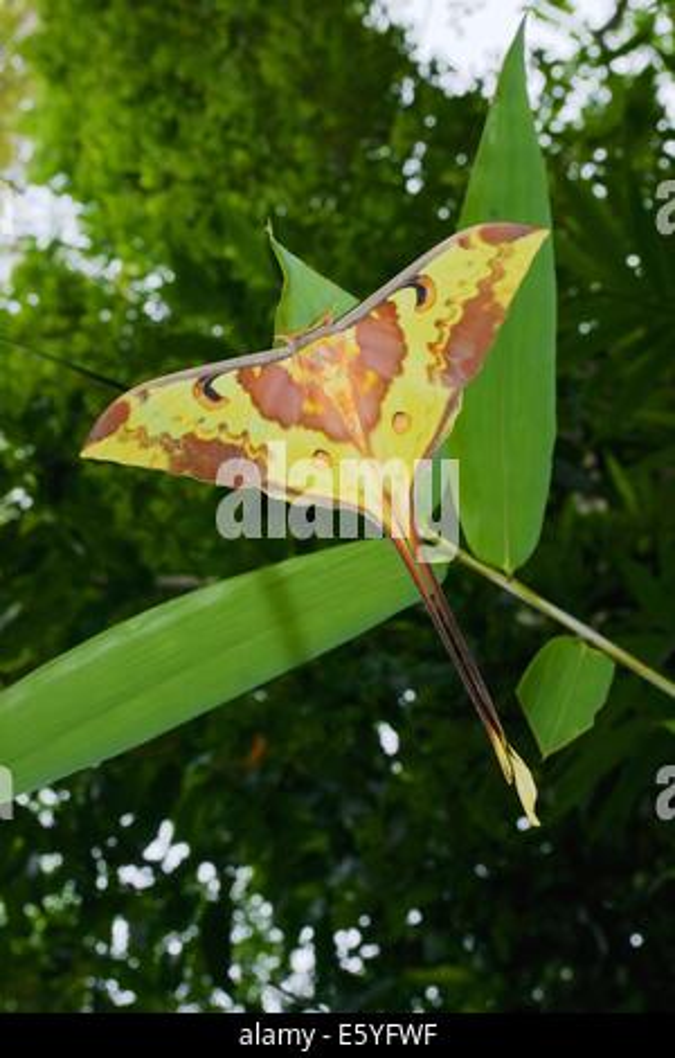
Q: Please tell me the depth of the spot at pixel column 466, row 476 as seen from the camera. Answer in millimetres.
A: 612
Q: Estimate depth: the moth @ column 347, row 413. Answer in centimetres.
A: 42.8
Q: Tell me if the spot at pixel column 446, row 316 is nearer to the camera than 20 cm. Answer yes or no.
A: no
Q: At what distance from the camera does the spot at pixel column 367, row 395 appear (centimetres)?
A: 42.9
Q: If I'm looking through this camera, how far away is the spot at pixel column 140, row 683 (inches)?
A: 21.7
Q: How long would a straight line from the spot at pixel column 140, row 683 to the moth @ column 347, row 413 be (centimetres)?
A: 15.1
